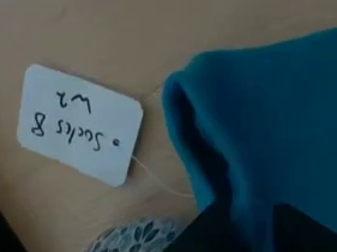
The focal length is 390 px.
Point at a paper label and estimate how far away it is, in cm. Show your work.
Location: (79, 126)
Edge pixels: (20, 101), (135, 147)
Apparent size = √((135 − 20)² + (147 − 101)²) = 124 px
True size ≈ 4.7 cm
Distance = focal length × true size / apparent size = 390 × 4.7 / 124 = 14.8 cm
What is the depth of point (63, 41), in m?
0.134
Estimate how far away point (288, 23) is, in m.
0.118
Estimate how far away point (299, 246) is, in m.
0.082
